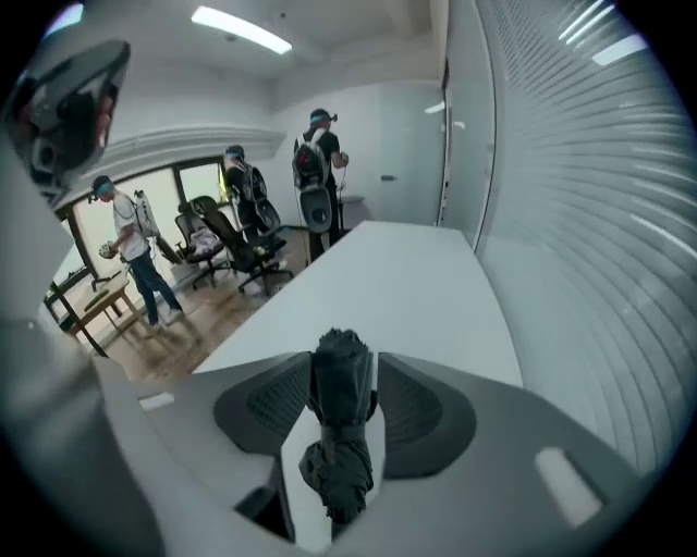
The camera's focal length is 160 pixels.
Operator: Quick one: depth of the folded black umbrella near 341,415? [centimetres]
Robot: 10.4 centimetres.
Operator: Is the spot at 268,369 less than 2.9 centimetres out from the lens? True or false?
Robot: False.
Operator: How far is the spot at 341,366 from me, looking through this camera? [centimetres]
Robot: 10.0 centimetres.
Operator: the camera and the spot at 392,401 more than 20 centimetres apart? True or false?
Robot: False.
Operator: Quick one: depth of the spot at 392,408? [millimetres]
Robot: 78 millimetres.
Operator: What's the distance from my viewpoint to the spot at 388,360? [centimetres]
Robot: 8.6 centimetres.
